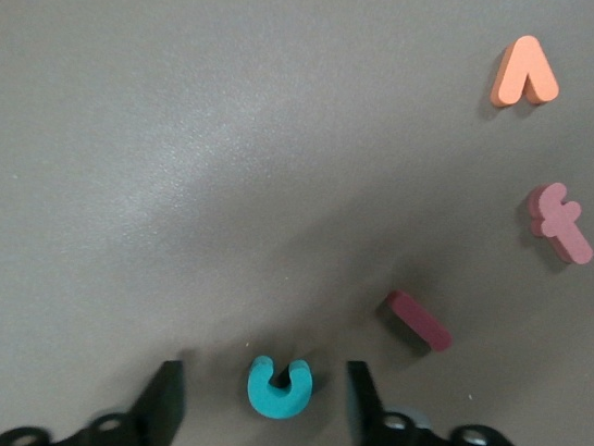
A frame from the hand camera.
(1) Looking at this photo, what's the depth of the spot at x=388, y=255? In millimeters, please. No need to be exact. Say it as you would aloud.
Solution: one hundred sixty-three millimetres
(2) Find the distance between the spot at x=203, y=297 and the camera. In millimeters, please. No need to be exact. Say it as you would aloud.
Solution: one hundred sixty-one millimetres
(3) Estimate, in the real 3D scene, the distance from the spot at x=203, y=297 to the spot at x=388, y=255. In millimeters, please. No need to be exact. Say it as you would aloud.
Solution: seventy-three millimetres
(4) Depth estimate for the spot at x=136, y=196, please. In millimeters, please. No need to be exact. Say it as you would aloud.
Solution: one hundred fifty-seven millimetres
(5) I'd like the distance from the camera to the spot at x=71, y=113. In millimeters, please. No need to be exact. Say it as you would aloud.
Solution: one hundred fifty-three millimetres
